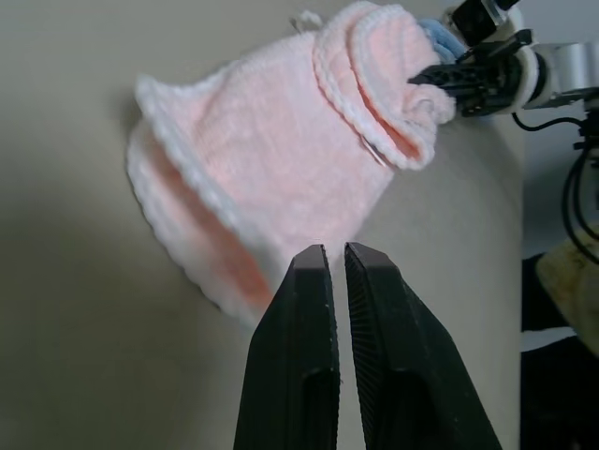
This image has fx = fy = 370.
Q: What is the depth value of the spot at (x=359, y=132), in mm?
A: In camera coordinates, the spot at (x=359, y=132) has a depth of 222 mm.
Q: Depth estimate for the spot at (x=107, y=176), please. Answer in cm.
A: Along the camera's viewing axis, the spot at (x=107, y=176) is 13.8 cm out.
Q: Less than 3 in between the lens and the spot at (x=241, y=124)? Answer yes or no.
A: No
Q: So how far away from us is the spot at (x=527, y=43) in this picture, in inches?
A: The depth of the spot at (x=527, y=43) is 12.6 in.
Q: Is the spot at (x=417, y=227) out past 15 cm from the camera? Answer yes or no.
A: Yes
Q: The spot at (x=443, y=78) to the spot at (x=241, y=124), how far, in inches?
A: Taking depth into account, the spot at (x=443, y=78) and the spot at (x=241, y=124) are 8.2 in apart.
